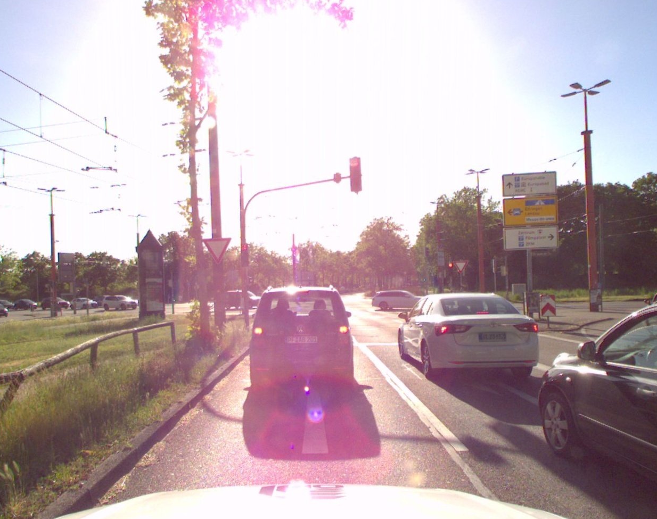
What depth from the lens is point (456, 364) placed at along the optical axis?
27.1 feet

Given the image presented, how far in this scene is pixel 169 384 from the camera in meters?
7.62

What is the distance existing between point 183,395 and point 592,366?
4.93m

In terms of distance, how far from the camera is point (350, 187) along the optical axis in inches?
679

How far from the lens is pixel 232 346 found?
41.7ft

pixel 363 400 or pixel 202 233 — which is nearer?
pixel 363 400

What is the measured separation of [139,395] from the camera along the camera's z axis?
6430 millimetres

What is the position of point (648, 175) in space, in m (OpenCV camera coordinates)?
(41.79, -10.79, 72.09)

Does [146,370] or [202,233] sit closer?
[146,370]

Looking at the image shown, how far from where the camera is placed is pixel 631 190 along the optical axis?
70.2 meters

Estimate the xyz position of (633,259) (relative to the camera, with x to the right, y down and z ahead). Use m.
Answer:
(37.32, 0.18, 66.88)

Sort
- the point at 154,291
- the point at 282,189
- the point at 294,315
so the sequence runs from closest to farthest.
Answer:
the point at 294,315, the point at 282,189, the point at 154,291

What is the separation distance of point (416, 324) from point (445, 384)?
1.77 metres

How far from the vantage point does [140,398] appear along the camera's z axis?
6.20 meters

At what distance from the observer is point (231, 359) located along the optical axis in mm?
10608

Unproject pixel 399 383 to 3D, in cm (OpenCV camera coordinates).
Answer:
(110, 200, 835)

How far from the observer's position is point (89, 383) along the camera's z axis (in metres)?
6.89

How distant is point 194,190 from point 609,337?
10.0 m

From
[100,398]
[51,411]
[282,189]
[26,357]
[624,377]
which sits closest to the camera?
[624,377]

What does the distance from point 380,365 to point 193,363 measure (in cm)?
385

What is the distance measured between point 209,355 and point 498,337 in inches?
229

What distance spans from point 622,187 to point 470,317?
69.4 meters

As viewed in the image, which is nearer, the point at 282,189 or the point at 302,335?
the point at 302,335
